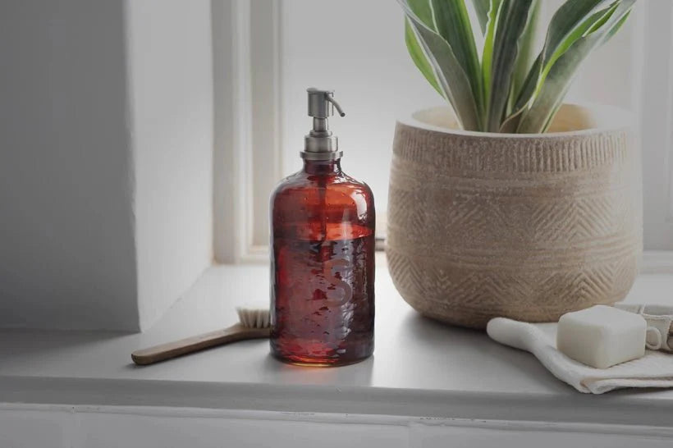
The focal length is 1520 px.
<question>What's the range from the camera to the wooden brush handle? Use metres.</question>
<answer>1.26 m</answer>
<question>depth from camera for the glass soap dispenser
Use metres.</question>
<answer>1.20 m</answer>
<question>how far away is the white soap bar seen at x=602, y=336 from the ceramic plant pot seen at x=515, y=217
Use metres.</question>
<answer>0.12 m</answer>
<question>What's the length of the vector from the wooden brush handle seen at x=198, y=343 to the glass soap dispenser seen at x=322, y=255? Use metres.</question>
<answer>0.14 m</answer>
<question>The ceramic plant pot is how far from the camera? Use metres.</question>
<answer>1.22 m</answer>
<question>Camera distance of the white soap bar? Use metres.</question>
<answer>1.17 m</answer>
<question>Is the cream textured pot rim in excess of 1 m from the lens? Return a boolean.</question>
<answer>true</answer>
